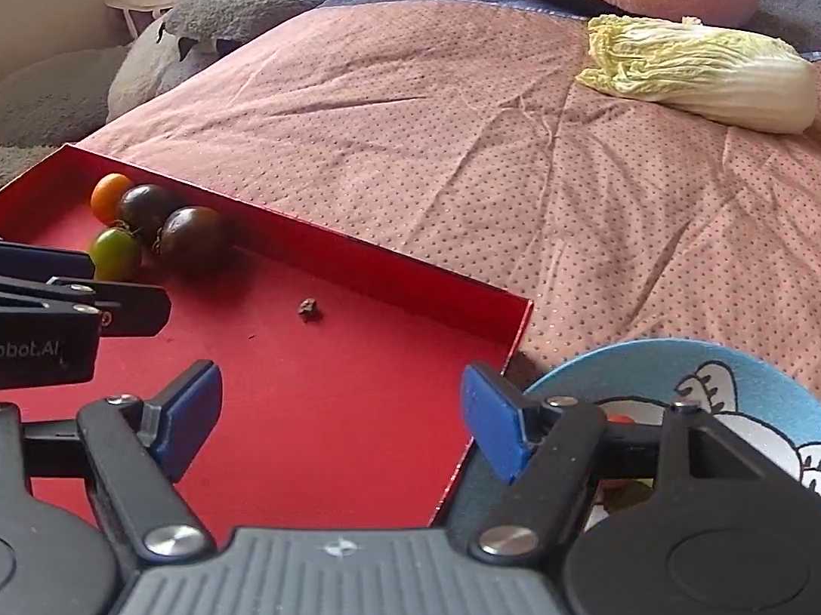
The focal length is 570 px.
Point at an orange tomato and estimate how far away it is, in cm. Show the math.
Position in the image: (102, 201)
Opposite edges: (98, 219), (119, 173)
Size in the image = √((119 − 98)² + (219 − 173)²) = 51 px
True size ≈ 3.1 cm
Depth = focal length × true size / size in the image = 570 × 3.1 / 51 = 34.6 cm
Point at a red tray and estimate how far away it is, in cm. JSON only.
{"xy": [341, 426], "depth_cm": 23.5}
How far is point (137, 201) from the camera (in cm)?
30.9
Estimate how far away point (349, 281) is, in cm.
29.0
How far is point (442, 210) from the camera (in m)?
0.331
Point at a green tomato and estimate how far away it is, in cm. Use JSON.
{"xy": [115, 253], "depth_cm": 29.1}
